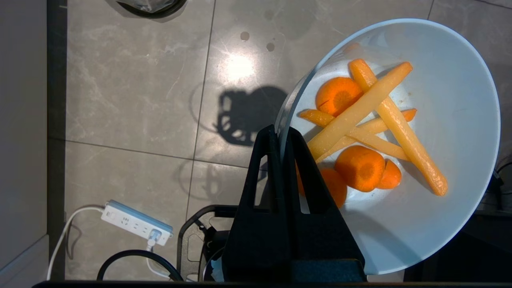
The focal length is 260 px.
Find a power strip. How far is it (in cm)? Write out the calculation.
Pixel: (120, 215)
Opposite edges: (104, 208), (170, 237)
Size in pixels = sqrt((170 - 104)^2 + (237 - 208)^2) = 72 px
Physical size: about 21.4 cm
Depth = focal length * physical size / size in pixels = 260 * 21.4 / 72 = 77.3 cm
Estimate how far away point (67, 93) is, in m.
0.71
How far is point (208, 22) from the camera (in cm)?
69.6
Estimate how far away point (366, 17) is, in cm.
71.7
